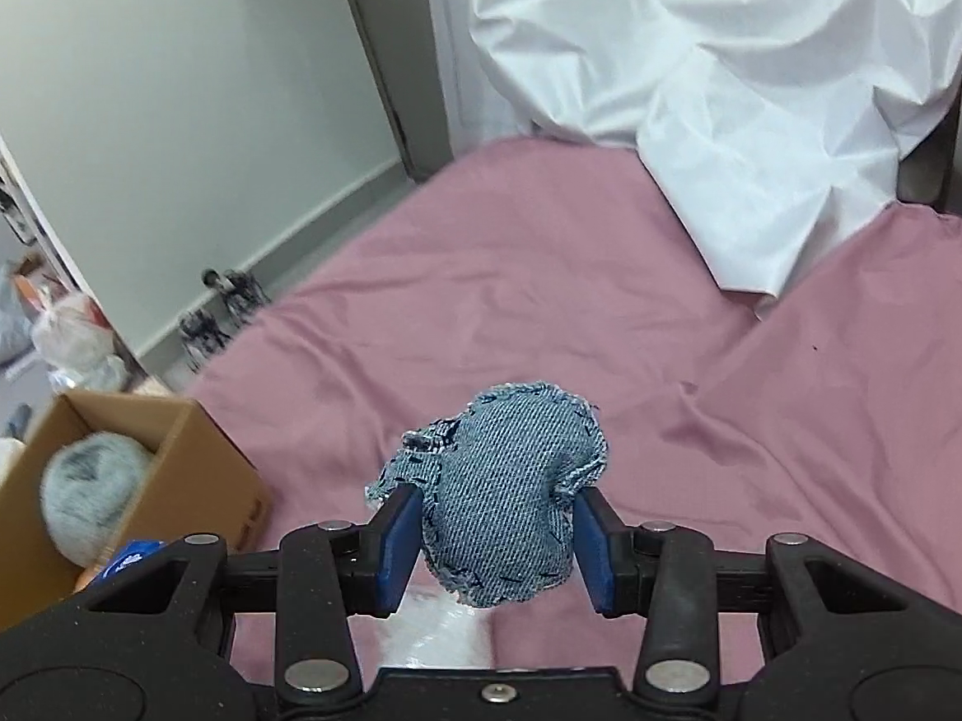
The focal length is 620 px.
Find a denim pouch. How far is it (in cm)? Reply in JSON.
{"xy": [499, 492], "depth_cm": 13.5}
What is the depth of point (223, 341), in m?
1.19
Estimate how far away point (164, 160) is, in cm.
119.0
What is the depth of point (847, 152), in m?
0.49
